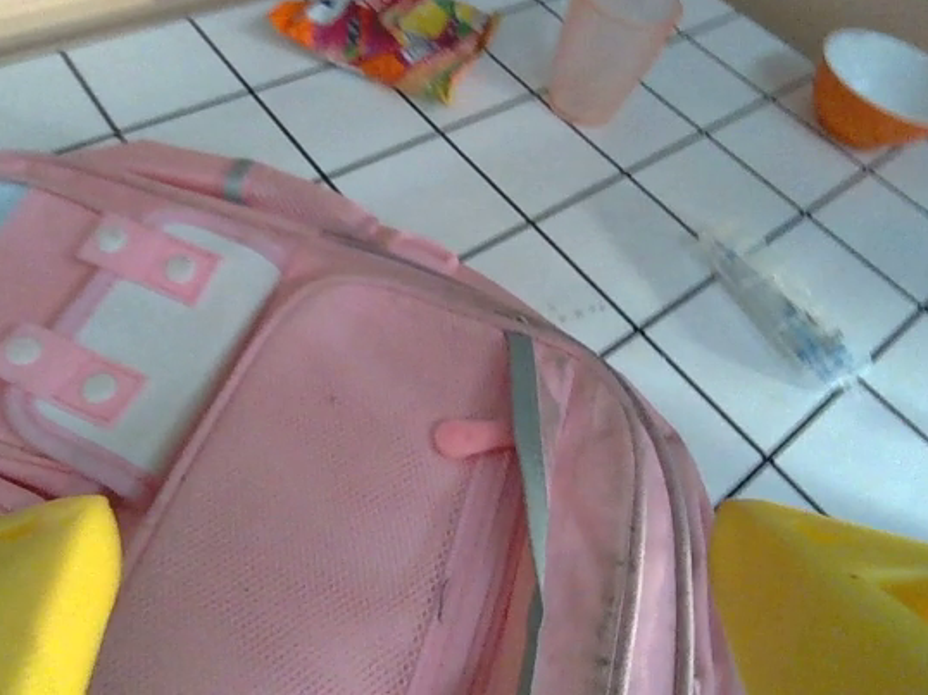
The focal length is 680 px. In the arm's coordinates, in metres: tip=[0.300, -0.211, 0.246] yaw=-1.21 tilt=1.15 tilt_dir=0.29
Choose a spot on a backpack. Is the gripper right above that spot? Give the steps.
Backpack: at (354, 438)
Where the gripper would land: below the image
Offset right in the image ≈ 0.003 m
Offset up in the image ≈ 0.079 m
Image right, in the arm's axes = (cos(yaw), sin(yaw)) = (cos(-1.21), sin(-1.21)) = (0.353, -0.936)
Image up, in the arm's axes = (-sin(yaw), cos(yaw)) = (0.936, 0.353)
Move = offset right × image right + offset up × image up = 0.003 × (0.353, -0.936) + 0.079 × (0.936, 0.353) = (0.075, 0.025) m
New position = tip + move = (0.300, -0.211) + (0.075, 0.025) = (0.375, -0.186) m
Length of the move = √(0.075² + 0.025²) = 0.079 m
Lined up (within 0.02 m)? 0.079 ≥ 0.02, so no
